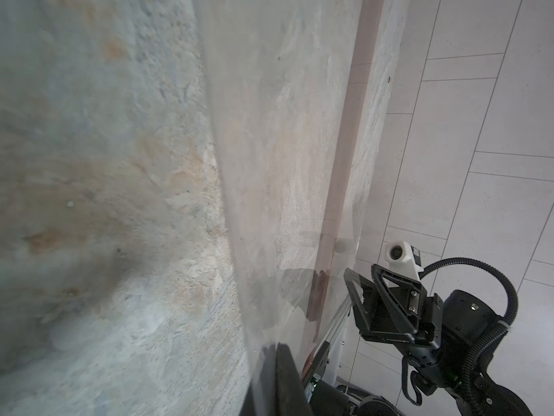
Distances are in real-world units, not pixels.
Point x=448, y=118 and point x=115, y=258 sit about 24.2 inches from each other.
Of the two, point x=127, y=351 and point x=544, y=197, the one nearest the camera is point x=127, y=351.
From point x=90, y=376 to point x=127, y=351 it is 0.5 inches.
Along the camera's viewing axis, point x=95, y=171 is 2.9 inches out.
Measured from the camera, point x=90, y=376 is 3.3 inches away.
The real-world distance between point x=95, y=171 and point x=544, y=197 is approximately 26.2 inches.
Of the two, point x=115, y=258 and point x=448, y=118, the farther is point x=448, y=118.
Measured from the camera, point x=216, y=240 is 5.1 inches away.
